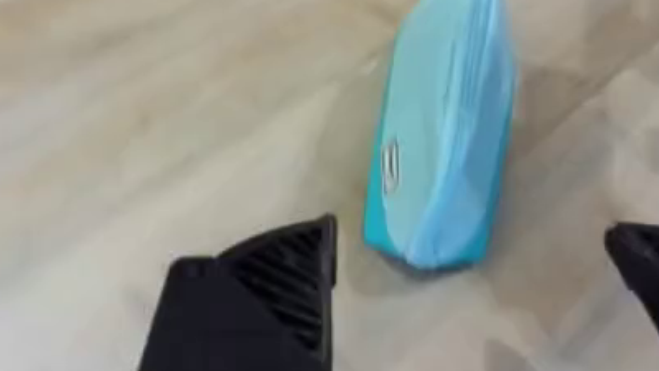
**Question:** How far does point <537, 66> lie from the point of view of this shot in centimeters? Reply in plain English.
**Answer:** The camera depth at point <537, 66> is 46.7 cm.

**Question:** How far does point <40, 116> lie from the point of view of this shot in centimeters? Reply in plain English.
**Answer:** The camera depth at point <40, 116> is 40.4 cm.

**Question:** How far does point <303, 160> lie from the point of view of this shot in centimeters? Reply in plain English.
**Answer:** The camera depth at point <303, 160> is 40.3 cm.

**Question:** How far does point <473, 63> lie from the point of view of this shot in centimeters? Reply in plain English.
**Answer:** The camera depth at point <473, 63> is 34.2 cm.

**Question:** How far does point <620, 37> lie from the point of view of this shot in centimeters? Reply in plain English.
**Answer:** The camera depth at point <620, 37> is 49.4 cm.

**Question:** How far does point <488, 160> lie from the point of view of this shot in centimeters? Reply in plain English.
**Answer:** The camera depth at point <488, 160> is 33.0 cm.

